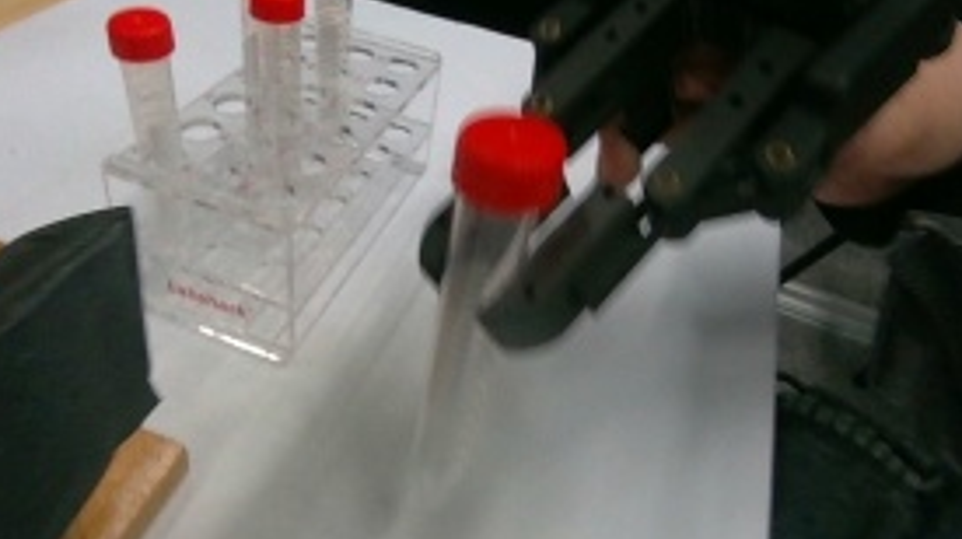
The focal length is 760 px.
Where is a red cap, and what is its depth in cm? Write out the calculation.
Location: (512, 145)
Edge pixels: (457, 157), (562, 169)
Apparent span = sqrt((562 - 457)**2 + (169 - 157)**2) = 106 px
Actual span ~ 1.9 cm
Distance = focal length * actual span / apparent span = 760 * 1.9 / 106 = 13.6 cm
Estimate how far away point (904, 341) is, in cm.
8.4
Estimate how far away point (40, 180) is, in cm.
38.1
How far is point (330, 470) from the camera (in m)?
0.273
